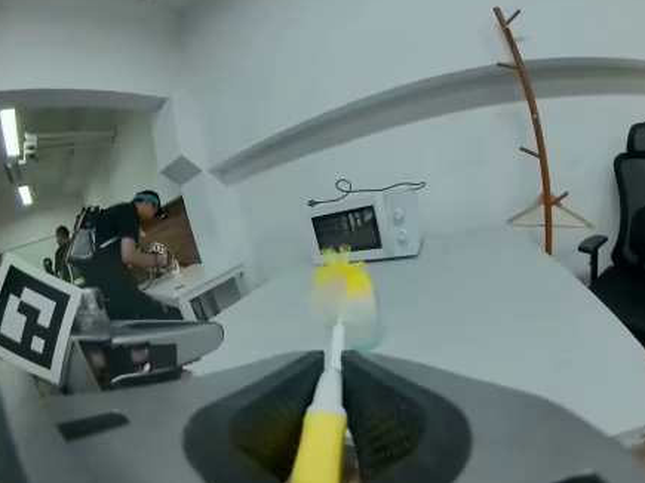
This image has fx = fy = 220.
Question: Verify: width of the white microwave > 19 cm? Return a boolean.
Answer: True

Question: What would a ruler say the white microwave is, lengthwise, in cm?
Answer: 40.3

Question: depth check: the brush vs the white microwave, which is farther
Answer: white microwave

